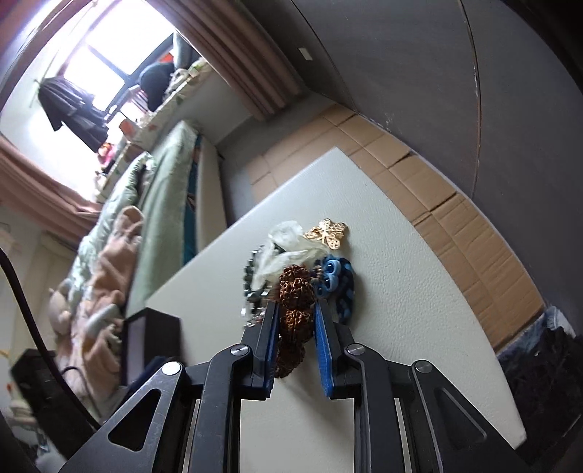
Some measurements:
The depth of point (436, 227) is 56cm.
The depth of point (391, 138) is 78cm.
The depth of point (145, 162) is 85cm.
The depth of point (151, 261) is 46cm.
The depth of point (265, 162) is 119cm.
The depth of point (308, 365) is 17cm.
